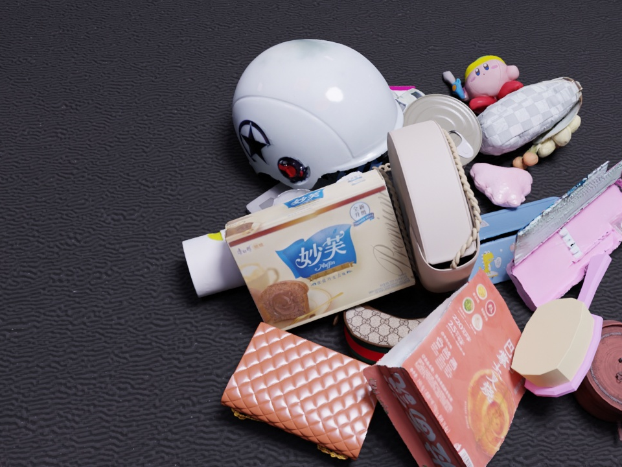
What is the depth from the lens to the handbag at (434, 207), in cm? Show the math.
Edge pixels: (408, 125), (459, 287)
Physical size across the view ≈ 22.1 cm
Size in pixels = √((459 − 408)² + (287 − 125)²) = 170 px
Focal length ≈ 590 px
Distance = focal length × physical size ÷ size in pixels = 590 × 22.1 ÷ 170 = 76.7 cm
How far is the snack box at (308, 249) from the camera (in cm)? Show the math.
Edge pixels: (244, 279), (398, 223)
Physical size across the view ≈ 21.0 cm
Size in pixels = √((398 − 244)² + (279 − 223)²) = 164 px
Distance = focal length × physical size ÷ size in pixels = 590 × 21.0 ÷ 164 = 75.5 cm
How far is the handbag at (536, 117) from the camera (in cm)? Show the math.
Edge pixels: (480, 151), (582, 88)
Physical size across the view ≈ 19.6 cm
Size in pixels = √((582 − 480)² + (151 − 88)²) = 120 px
Distance = focal length × physical size ÷ size in pixels = 590 × 19.6 ÷ 120 = 96.4 cm
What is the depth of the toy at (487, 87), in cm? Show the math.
Edge pixels: (460, 99), (515, 65)
Physical size across the view ≈ 11.5 cm
Size in pixels = √((515 − 460)² + (99 − 65)²) = 65 px
Distance = focal length × physical size ÷ size in pixels = 590 × 11.5 ÷ 65 = 104.4 cm
